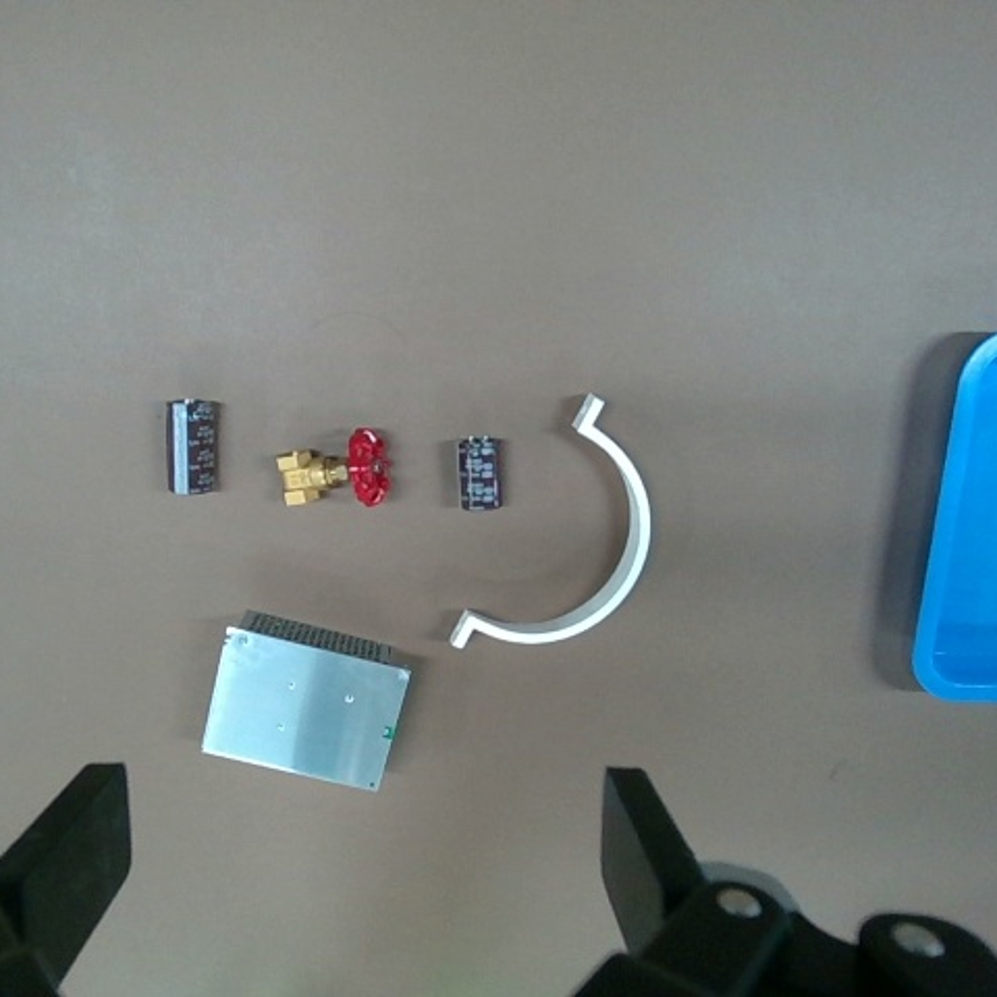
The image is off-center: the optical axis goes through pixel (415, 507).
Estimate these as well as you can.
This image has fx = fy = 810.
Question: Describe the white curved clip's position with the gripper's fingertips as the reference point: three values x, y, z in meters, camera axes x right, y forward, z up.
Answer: 0.146, 0.400, -0.001

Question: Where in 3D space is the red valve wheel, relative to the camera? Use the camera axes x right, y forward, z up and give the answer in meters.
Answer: -0.029, 0.522, 0.025

